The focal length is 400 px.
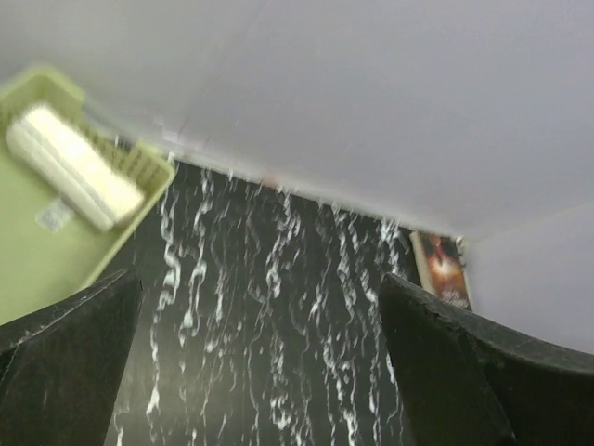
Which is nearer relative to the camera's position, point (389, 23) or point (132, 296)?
point (132, 296)

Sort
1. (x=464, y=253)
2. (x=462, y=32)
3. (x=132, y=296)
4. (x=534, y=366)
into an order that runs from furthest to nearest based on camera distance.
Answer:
(x=464, y=253) → (x=462, y=32) → (x=132, y=296) → (x=534, y=366)

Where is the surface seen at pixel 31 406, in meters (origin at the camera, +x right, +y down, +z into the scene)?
(-0.053, 0.037, 0.075)

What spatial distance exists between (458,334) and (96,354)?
0.302 ft

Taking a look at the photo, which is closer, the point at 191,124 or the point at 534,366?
the point at 534,366

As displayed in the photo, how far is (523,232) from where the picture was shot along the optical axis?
0.957 meters

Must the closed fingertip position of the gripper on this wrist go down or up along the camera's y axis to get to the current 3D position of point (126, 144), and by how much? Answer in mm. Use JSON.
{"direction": "up", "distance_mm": 122}

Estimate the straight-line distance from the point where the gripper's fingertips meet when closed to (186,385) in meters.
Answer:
0.427

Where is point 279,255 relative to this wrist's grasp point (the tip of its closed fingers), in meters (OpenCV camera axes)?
(-0.016, 0.035, 0.529)

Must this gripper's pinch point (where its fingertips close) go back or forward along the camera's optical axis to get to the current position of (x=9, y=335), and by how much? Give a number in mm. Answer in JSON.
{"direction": "back", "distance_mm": 68}

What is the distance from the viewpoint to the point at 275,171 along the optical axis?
28.45 inches

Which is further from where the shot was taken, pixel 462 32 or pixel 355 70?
pixel 355 70

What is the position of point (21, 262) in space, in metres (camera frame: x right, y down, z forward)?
(-0.322, 0.046, 0.441)

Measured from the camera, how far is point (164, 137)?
0.613m

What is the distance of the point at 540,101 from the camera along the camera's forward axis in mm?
604

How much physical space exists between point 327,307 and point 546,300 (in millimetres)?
505

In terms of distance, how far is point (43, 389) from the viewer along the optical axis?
80 mm

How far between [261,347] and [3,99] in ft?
1.511

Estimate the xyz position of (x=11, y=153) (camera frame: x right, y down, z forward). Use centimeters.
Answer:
(-35.9, -8.7, 47.3)

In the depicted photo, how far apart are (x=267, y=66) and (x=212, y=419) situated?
0.464 meters

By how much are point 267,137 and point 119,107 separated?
0.227 metres

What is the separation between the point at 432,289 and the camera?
872 mm

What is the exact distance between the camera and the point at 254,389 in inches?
22.17

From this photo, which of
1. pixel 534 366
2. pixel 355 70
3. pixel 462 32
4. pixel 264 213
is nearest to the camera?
pixel 534 366

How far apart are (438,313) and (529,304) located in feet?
3.094

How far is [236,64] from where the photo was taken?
1.681 feet

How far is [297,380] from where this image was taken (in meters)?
0.609
